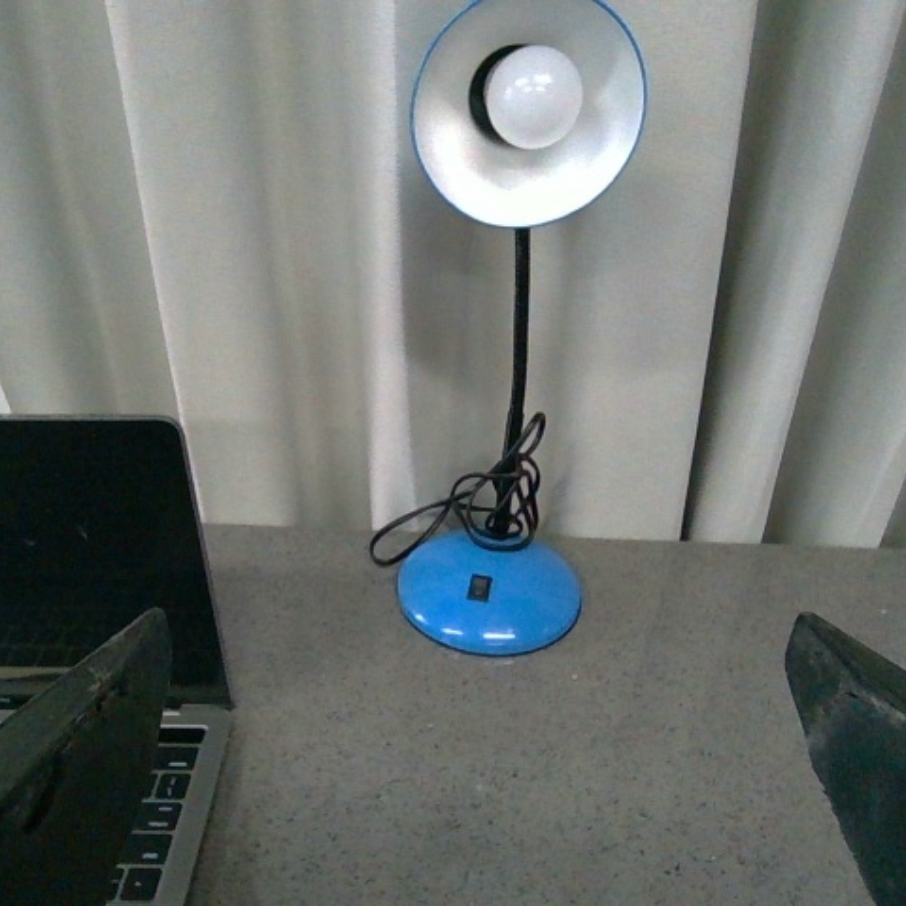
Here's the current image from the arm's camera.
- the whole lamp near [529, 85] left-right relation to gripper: right
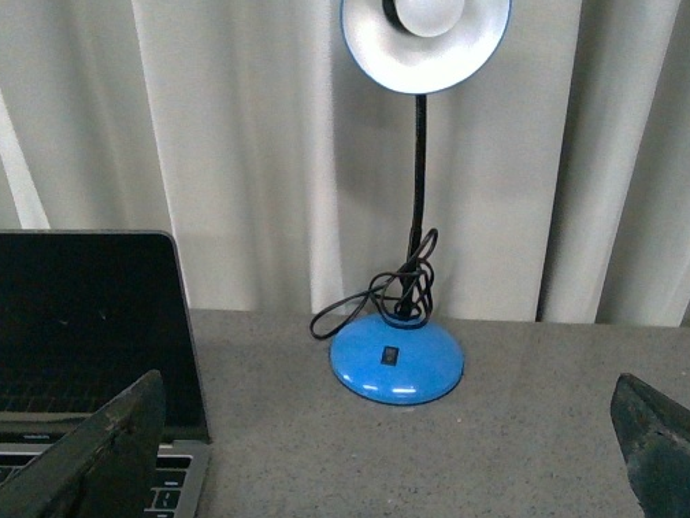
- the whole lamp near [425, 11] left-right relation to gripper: right
